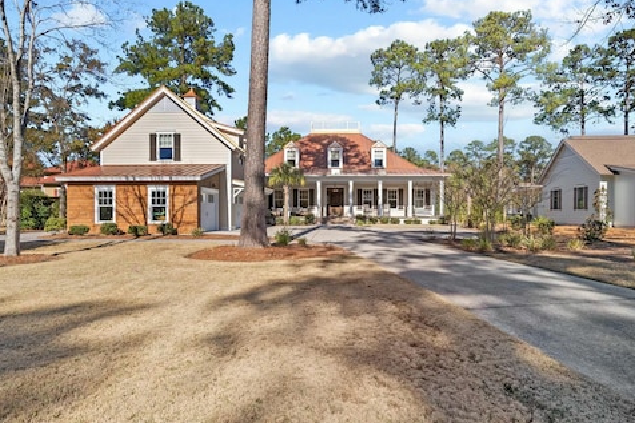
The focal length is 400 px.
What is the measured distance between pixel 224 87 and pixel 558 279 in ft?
116

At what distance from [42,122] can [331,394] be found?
3424cm

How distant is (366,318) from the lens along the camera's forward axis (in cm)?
485

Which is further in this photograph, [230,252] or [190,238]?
[190,238]

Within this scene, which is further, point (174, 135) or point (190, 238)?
point (174, 135)

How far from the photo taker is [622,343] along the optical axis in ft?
12.7

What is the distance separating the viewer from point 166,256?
11069 millimetres

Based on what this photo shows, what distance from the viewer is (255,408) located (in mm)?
2699

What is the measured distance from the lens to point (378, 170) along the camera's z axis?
29074mm

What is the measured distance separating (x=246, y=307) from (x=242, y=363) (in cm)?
203

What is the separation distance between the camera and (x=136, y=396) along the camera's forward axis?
9.66 ft

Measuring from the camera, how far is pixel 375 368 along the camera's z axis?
3323mm

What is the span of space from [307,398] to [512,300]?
4.07 meters

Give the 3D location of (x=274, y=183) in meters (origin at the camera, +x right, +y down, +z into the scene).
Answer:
(-2.50, -1.63, 23.52)

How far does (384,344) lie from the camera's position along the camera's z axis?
12.8 feet

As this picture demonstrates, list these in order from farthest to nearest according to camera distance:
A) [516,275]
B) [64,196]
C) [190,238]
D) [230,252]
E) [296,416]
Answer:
1. [64,196]
2. [190,238]
3. [230,252]
4. [516,275]
5. [296,416]

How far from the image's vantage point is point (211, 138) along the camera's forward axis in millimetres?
21192

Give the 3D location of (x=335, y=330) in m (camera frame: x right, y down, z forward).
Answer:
(0.20, 1.31, 4.38)

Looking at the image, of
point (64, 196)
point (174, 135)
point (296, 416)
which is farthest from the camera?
point (64, 196)

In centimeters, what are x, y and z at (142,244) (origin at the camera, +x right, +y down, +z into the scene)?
(-625, 120, 1459)

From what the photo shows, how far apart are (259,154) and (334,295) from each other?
20.9 feet

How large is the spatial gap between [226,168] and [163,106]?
4.46 m

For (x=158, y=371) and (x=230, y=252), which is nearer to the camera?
(x=158, y=371)
